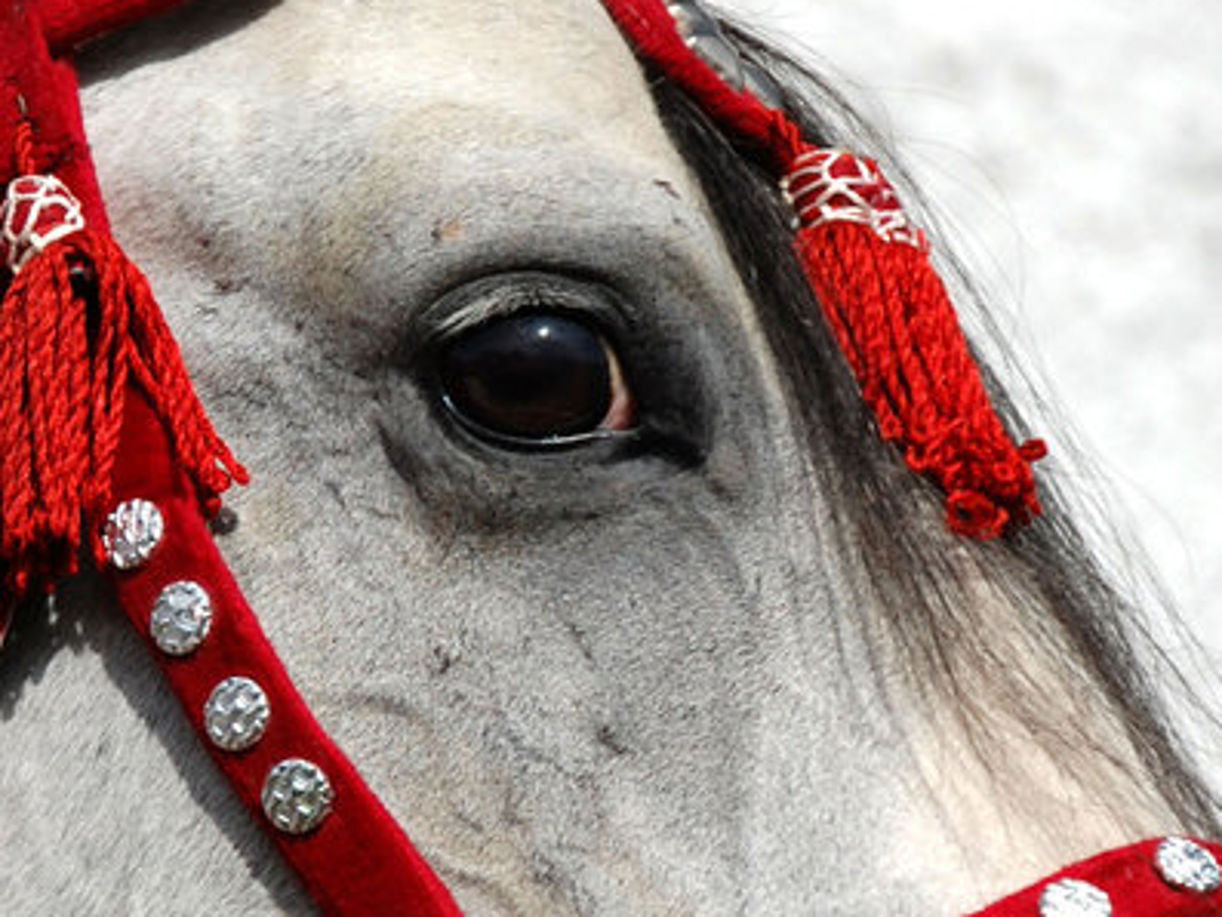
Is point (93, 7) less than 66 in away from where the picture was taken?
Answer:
Yes.
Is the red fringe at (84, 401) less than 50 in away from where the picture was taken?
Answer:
Yes.
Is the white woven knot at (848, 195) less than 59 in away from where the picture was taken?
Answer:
Yes.
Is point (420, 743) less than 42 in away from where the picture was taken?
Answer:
Yes.
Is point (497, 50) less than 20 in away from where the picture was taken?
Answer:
No.
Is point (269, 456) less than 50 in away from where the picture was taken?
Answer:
Yes.
